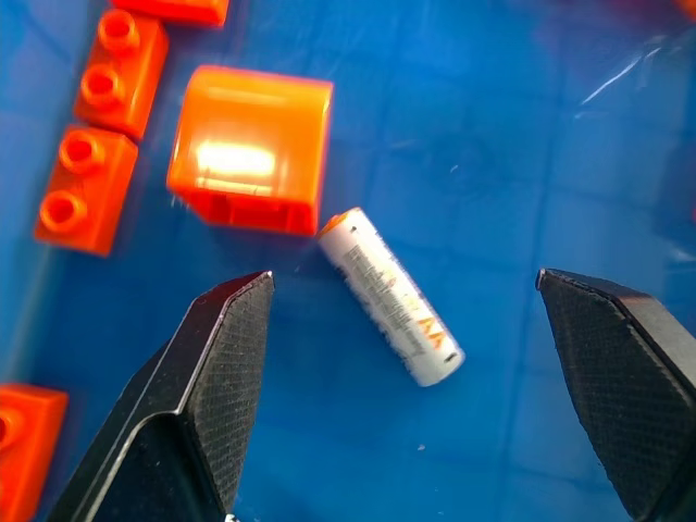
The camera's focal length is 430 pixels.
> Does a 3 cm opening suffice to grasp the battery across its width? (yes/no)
Yes.
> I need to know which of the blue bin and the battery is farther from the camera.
The blue bin.
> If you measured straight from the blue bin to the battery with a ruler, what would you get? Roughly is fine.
7 cm.
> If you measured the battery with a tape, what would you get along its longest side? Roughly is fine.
6 cm.
